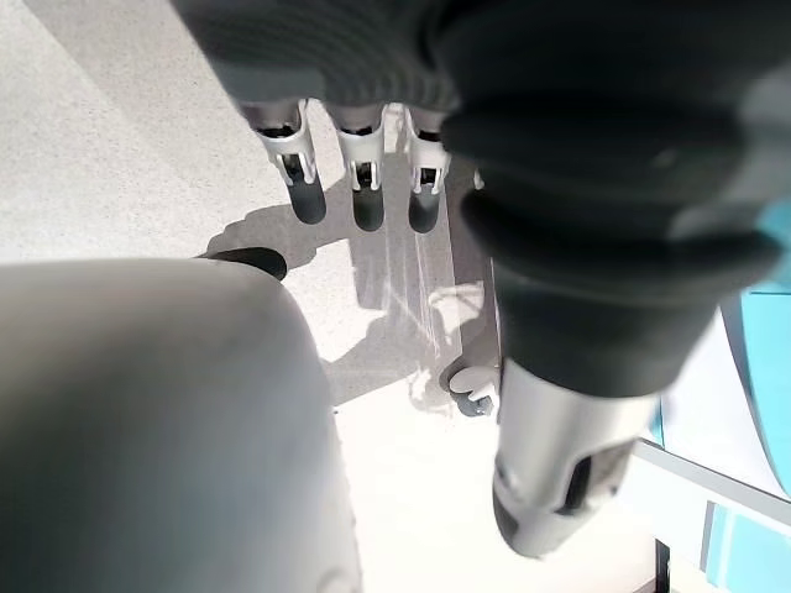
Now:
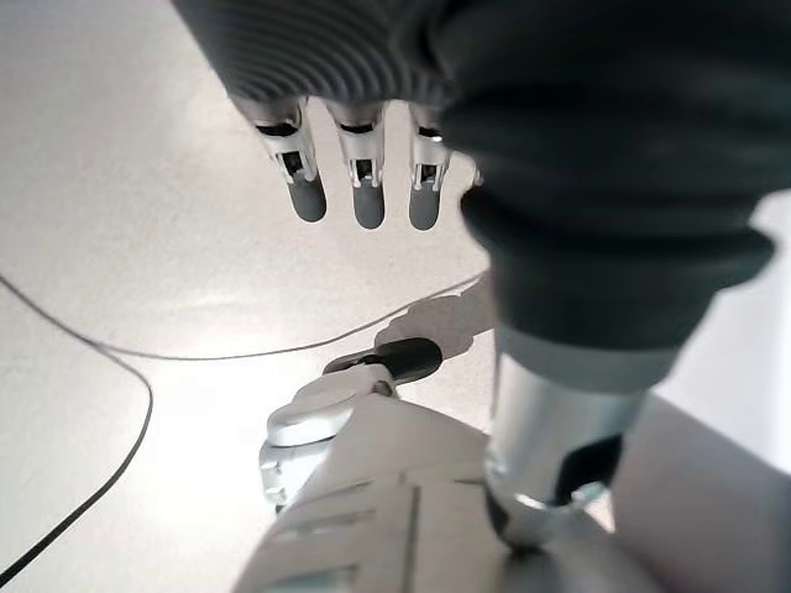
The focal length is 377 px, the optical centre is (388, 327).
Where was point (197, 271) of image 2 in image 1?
out of view
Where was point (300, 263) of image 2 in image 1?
[99, 159]
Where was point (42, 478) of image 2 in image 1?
out of view
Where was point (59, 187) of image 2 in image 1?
out of view
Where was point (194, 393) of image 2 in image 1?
out of view
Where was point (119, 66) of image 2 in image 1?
out of view
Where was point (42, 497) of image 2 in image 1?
out of view
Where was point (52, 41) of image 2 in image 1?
out of view
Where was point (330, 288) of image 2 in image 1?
[144, 191]
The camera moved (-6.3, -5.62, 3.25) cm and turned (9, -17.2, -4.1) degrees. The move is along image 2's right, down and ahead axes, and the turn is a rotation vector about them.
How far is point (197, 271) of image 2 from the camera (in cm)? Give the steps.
Same point in image 1: out of view, so can't triangulate
Estimated depth ~ 63.5 cm
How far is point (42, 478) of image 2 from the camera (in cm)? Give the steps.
Same point in image 1: out of view, so can't triangulate
Estimated depth ~ 60.4 cm
